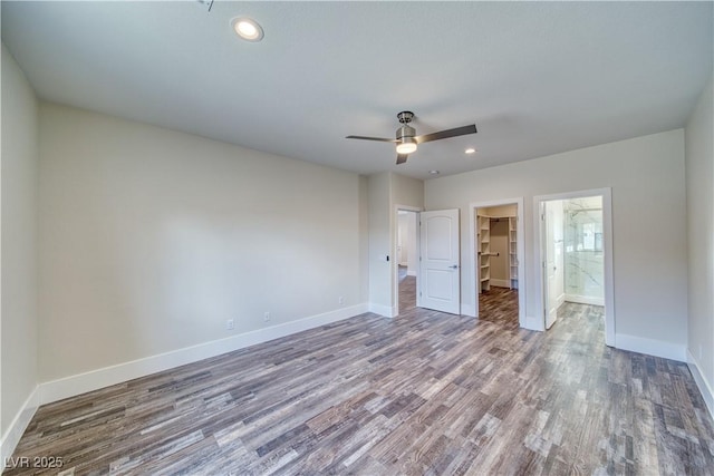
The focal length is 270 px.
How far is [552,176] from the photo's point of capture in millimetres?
4164

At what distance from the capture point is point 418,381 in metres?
2.84

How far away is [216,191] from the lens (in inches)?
139

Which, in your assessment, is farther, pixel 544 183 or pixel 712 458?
pixel 544 183

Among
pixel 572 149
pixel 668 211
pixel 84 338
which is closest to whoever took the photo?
pixel 84 338

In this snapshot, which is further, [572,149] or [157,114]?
[572,149]

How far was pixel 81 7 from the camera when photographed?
152 cm

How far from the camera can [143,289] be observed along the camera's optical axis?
2.97 metres

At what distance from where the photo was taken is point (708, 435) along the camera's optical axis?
2.03 m

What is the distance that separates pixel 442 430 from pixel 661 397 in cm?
220

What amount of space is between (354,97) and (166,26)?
139cm

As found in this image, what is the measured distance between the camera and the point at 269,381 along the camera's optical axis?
2857mm

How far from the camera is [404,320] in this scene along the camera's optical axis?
4.90m

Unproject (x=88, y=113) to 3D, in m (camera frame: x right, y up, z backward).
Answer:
(-2.72, 1.27, -2.72)

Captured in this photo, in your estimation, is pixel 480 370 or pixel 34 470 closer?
pixel 34 470

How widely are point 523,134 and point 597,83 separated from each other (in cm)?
108

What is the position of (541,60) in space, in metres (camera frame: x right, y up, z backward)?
(1.33, 1.28, -1.94)

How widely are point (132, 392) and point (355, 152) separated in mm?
3772

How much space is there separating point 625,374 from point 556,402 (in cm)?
123

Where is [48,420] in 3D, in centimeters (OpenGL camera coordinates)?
(-258, -153, -225)

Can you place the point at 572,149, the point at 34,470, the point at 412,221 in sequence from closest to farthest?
the point at 34,470
the point at 572,149
the point at 412,221

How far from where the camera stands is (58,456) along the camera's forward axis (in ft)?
6.18

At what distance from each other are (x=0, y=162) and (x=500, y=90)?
3.74 m
